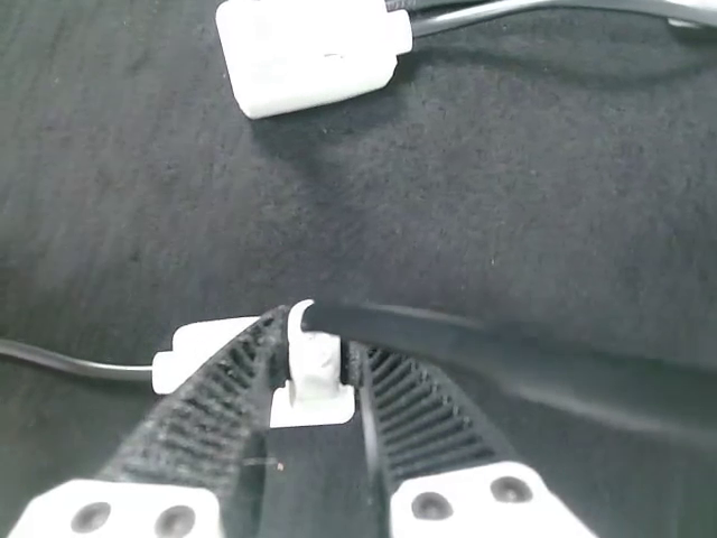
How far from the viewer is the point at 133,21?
0.167m

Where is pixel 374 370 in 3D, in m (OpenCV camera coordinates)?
(0.005, 0.023, 0.106)

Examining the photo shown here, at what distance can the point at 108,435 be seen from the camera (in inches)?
6.11

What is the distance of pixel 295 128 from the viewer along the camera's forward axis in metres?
0.163

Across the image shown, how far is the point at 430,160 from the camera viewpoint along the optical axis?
16.2 cm

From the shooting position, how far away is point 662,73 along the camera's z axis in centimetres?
16.4

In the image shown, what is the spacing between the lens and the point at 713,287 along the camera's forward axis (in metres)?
0.157

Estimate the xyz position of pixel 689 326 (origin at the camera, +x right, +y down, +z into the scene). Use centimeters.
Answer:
(10.3, 2.0, 15.6)

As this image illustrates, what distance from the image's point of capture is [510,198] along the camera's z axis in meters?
0.161

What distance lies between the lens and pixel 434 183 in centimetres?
16.1

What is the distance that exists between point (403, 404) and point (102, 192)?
12.1 cm

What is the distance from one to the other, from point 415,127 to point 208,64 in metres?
0.070

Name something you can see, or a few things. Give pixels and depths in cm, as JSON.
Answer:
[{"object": "small white plug", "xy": [309, 376], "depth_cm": 11.7}]

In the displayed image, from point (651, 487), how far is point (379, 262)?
0.105 m
